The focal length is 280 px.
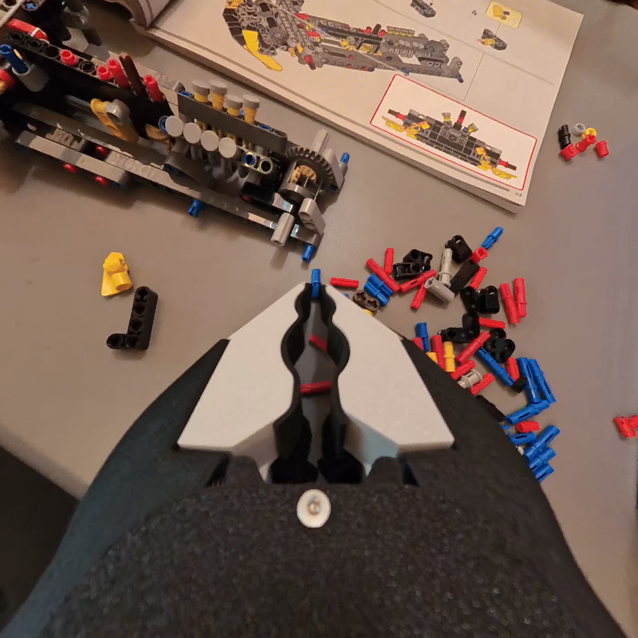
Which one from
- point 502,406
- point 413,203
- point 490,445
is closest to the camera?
point 490,445

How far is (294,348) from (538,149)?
8.53 inches

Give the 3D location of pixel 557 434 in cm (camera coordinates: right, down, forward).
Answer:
(12.3, 5.9, 14.6)

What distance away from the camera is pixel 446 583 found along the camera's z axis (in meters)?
0.042

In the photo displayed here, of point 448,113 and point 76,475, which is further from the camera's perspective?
point 448,113

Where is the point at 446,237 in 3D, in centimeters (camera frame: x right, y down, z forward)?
(7.7, -5.0, 16.9)

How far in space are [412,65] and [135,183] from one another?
0.198m

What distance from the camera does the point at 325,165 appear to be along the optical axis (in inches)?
5.64

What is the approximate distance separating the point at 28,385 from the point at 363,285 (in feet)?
0.558

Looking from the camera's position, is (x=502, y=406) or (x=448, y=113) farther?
(x=448, y=113)

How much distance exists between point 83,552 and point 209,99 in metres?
0.170

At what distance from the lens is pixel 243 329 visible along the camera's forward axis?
0.102 m

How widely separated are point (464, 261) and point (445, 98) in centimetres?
11.8

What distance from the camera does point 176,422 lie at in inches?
2.72

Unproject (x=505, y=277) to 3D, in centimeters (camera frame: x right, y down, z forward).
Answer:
(11.2, -2.6, 16.8)

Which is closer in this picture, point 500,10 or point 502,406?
point 502,406

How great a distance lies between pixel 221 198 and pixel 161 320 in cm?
7.1

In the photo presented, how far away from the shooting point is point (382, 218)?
0.550 feet

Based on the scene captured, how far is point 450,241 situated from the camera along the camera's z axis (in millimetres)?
162

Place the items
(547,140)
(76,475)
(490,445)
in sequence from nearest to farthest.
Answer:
(490,445) < (76,475) < (547,140)

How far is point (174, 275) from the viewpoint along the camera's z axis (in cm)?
14.8

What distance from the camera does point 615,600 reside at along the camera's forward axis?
0.137 metres

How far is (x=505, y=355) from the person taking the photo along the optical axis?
0.499ft
